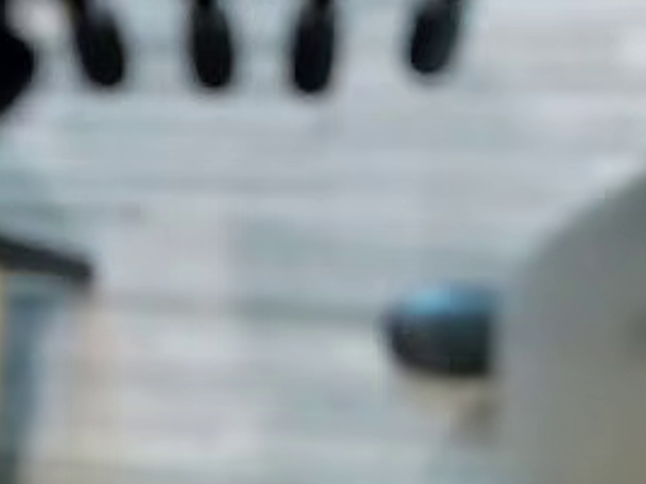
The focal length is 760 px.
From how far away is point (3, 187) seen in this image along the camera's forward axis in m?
0.623

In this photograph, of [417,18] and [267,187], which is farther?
[267,187]

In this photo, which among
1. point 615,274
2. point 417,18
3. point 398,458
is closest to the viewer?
point 417,18

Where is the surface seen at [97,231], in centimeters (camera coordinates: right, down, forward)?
(-18.5, -0.9, 61.3)

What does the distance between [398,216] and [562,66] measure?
0.578 ft

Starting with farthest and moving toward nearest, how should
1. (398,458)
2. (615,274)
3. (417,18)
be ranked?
(398,458) > (615,274) > (417,18)

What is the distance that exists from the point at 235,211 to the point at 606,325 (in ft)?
1.504

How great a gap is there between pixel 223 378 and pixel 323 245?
0.128 metres

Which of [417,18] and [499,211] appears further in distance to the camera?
[499,211]

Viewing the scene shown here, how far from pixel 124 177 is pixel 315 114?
166 mm

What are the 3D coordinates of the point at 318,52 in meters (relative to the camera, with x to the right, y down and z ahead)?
(-0.001, -0.038, 0.152)

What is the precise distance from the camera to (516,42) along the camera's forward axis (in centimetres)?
61.9

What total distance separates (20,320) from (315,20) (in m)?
0.532

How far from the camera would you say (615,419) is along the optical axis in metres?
0.167

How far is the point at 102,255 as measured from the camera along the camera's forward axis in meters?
0.610

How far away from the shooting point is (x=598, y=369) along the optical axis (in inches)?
6.83

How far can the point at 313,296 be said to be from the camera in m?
0.597

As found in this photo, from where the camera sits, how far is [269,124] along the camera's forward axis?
61.9cm

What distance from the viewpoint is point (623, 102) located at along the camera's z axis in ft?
1.991

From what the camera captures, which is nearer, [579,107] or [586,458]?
[586,458]

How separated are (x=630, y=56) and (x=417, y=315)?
0.264 m

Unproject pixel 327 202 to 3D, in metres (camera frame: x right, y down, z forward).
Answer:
(0.003, -0.032, 0.607)

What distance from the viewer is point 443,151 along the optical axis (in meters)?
0.608
